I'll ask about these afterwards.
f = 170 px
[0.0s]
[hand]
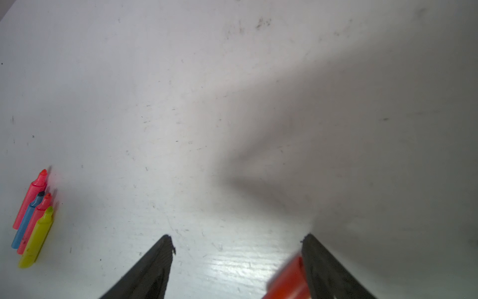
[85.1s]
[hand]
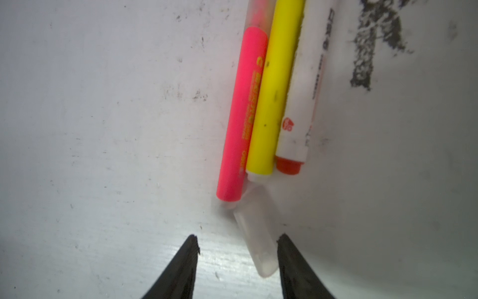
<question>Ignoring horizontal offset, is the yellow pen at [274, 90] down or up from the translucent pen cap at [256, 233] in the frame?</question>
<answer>up</answer>
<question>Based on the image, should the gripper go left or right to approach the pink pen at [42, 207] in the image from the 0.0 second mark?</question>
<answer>left</answer>
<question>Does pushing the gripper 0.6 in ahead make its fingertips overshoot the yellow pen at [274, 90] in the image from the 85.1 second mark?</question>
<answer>no</answer>
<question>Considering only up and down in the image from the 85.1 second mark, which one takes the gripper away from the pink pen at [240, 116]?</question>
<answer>down</answer>
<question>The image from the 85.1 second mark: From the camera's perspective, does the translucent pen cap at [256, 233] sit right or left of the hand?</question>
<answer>right</answer>
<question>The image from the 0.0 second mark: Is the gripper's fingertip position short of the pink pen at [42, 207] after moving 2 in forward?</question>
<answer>yes</answer>
